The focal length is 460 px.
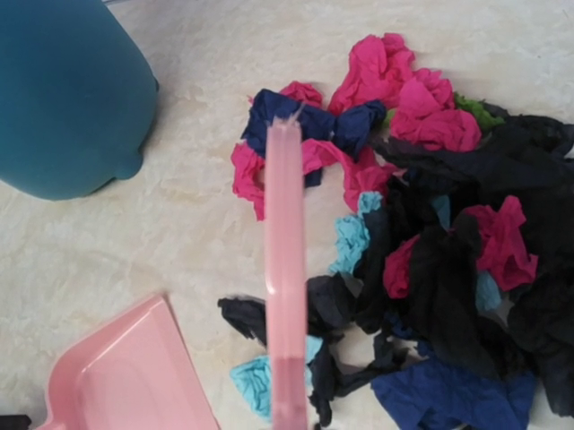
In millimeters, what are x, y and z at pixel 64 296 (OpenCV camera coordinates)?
(-220, 81, 432)

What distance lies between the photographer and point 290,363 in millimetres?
108

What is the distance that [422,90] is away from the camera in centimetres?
31.1

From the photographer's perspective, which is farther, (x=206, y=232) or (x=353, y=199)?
(x=206, y=232)

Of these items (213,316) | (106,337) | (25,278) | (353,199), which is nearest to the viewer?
(353,199)

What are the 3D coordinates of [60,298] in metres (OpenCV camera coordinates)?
(-0.224, 0.084, 0.431)

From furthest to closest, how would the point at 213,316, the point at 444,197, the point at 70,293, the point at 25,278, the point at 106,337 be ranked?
the point at 25,278 → the point at 70,293 → the point at 106,337 → the point at 213,316 → the point at 444,197

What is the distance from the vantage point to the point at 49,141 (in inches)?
15.08

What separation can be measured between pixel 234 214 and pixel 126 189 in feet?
0.482

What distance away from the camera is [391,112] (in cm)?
35.1

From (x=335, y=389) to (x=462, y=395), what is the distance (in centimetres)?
7.9

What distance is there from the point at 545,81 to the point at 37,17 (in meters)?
0.408

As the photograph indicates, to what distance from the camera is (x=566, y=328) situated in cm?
22.1

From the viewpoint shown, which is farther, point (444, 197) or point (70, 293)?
point (70, 293)

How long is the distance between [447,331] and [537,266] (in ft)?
0.220

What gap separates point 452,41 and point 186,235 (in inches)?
11.57

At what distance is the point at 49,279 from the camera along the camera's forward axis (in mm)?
452

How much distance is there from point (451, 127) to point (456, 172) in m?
0.045

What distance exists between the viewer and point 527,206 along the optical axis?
0.849 feet

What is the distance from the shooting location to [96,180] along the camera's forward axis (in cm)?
44.9

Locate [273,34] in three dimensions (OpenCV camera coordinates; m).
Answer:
(-0.011, -0.201, 0.487)

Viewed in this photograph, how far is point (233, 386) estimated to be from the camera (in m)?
0.316
